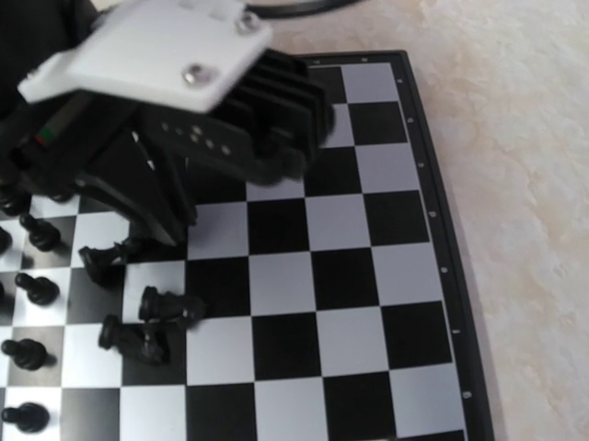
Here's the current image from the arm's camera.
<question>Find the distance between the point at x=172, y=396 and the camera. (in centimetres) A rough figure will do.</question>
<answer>21 centimetres</answer>
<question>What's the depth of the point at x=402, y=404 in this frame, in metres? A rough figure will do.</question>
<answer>0.21 metres</answer>
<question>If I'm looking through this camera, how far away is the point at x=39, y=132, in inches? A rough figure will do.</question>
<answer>5 inches</answer>
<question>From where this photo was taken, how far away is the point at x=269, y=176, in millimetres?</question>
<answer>121 millimetres</answer>
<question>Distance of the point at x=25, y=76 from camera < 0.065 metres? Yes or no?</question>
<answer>no</answer>
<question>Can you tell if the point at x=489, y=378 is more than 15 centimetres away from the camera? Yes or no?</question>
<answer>yes</answer>
